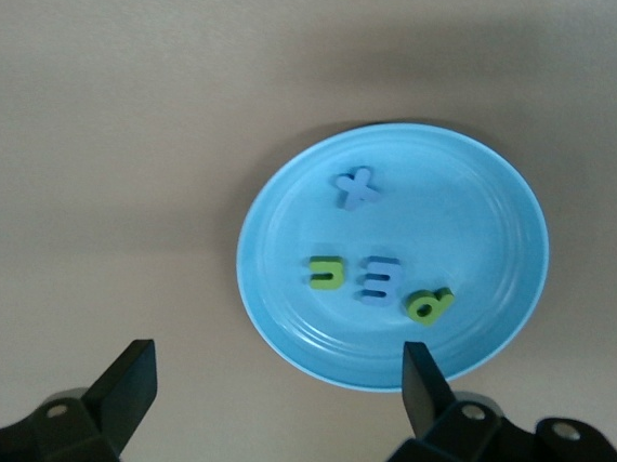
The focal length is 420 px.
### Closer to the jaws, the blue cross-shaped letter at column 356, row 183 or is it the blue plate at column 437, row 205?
The blue cross-shaped letter.

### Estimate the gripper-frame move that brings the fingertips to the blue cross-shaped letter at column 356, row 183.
Right 1.7 inches / up 2.7 inches / forward 4.5 inches.

